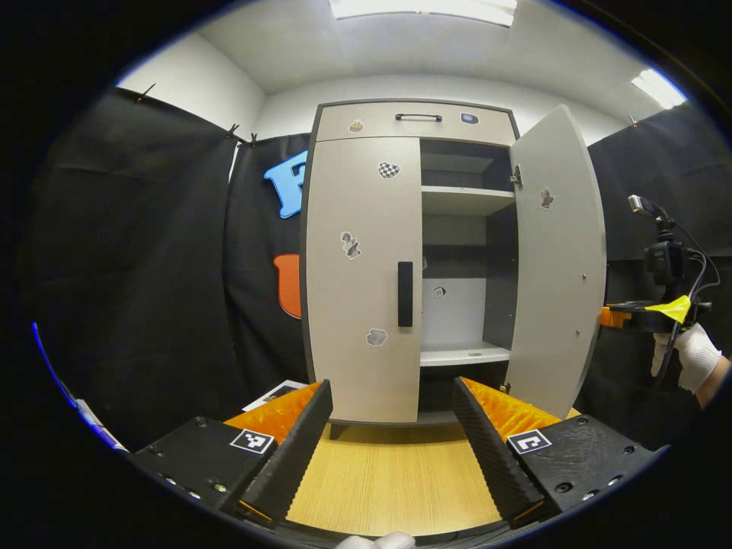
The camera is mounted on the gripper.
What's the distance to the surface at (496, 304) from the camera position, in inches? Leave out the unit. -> 26.4
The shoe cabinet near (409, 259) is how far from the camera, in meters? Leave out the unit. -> 0.504
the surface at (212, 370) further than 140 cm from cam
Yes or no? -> no
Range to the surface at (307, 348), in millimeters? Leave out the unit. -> 548
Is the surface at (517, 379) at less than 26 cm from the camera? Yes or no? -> no
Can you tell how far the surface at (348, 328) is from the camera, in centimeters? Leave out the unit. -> 52.9
